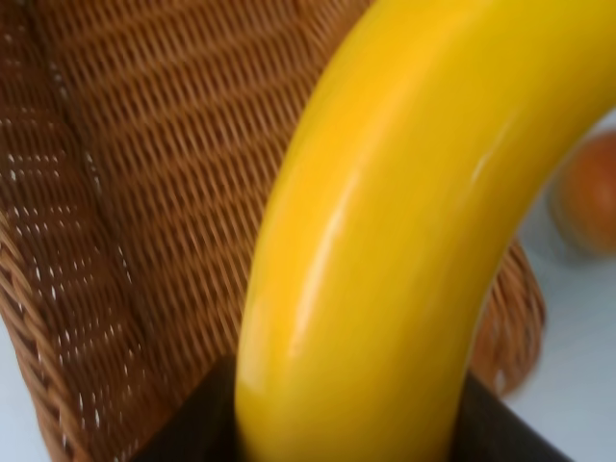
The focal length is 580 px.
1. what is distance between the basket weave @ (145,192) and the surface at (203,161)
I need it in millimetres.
34 mm
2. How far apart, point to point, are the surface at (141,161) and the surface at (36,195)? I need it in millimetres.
61 mm
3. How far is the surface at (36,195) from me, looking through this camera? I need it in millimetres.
258 mm
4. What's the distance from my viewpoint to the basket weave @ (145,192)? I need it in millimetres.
302 mm
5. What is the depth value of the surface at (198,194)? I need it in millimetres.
306 mm
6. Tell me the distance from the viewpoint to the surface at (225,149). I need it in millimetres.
310 mm
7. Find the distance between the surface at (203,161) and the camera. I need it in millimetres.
308 mm
